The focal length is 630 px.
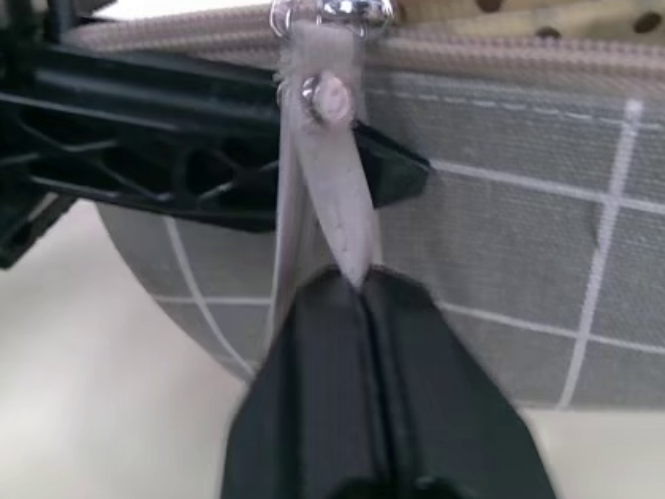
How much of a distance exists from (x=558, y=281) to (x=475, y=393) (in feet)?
0.197

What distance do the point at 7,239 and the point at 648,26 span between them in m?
0.112

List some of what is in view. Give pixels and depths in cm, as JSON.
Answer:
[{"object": "metal slider", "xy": [333, 11], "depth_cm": 8.7}]

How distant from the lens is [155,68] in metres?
0.098

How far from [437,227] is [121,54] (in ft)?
0.207

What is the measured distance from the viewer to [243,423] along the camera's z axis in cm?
6.4

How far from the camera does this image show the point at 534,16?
0.299 ft

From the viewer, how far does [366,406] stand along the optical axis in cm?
6.5

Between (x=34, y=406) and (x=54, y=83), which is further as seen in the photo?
(x=34, y=406)

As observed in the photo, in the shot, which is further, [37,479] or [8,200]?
[37,479]

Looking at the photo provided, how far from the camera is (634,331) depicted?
127 mm

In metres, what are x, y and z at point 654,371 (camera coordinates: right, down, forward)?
(0.068, 0.026, 0.136)

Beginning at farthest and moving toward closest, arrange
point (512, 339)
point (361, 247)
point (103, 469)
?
1. point (103, 469)
2. point (512, 339)
3. point (361, 247)

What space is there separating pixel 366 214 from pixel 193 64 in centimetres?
3.7

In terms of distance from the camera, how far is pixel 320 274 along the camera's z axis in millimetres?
88

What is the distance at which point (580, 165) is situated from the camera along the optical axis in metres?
0.102

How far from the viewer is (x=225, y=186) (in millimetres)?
99

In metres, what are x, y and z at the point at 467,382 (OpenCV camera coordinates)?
(0.014, 0.014, 0.068)
